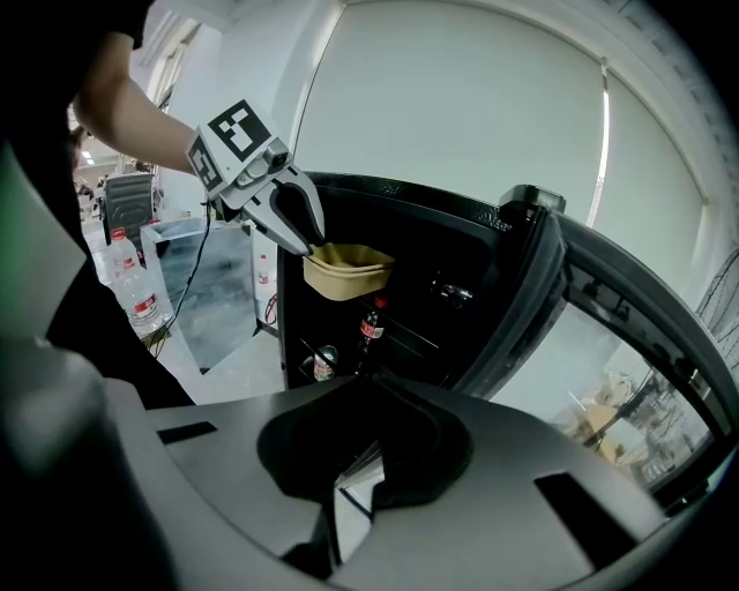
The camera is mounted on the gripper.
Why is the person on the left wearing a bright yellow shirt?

The person's shirt is not bright yellow; it is black.

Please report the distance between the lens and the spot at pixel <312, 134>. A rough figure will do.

83 centimetres.

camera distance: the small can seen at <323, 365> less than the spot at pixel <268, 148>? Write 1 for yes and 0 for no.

0

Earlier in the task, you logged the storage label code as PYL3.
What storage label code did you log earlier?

The storage label code you logged was PYL3.

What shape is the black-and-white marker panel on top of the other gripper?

Roughly square

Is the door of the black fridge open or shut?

The black fridge's door is open.

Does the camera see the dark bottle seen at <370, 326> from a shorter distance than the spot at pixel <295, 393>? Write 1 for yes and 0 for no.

0

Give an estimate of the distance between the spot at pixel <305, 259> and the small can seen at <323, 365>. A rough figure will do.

30 centimetres.

